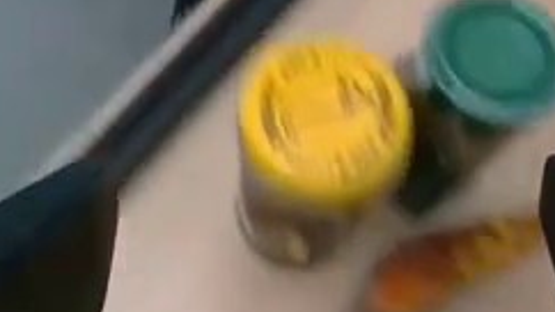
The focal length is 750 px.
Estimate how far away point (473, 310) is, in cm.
29.1
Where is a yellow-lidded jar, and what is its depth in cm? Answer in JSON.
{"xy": [324, 99], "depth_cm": 20.8}
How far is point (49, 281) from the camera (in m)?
0.080
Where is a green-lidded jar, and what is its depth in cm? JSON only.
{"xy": [487, 74], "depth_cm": 21.7}
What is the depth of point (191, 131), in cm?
31.6
